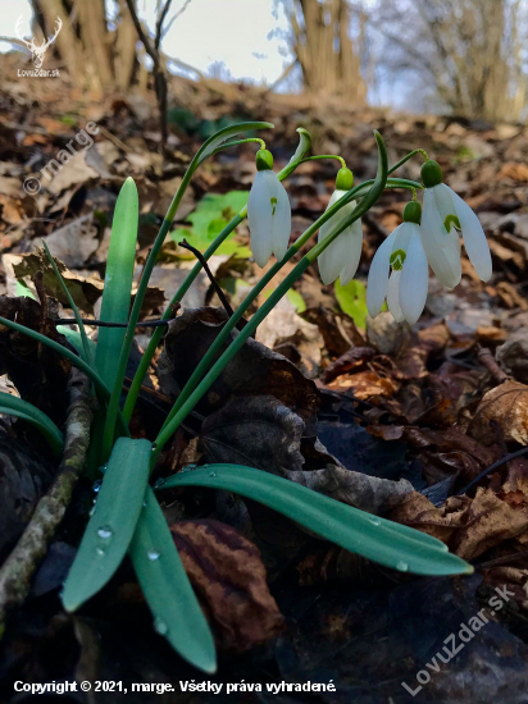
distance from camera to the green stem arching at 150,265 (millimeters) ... 230
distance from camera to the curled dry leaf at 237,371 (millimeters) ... 268
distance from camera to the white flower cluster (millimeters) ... 238
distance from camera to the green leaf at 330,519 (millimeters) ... 203
